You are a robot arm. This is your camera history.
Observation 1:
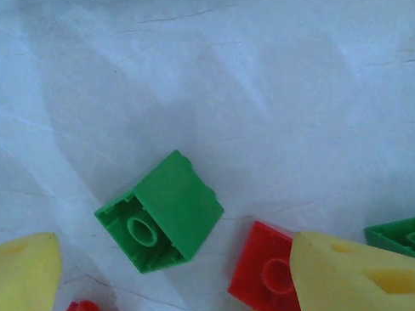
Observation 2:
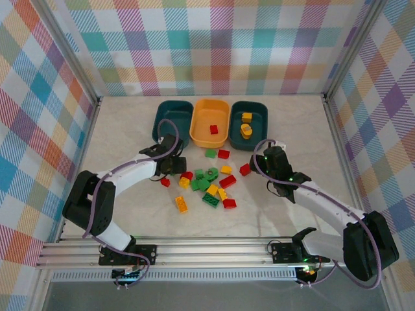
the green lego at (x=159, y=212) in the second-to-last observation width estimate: 4.2 cm.
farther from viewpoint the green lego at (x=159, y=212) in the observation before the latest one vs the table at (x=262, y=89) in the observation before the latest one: The table.
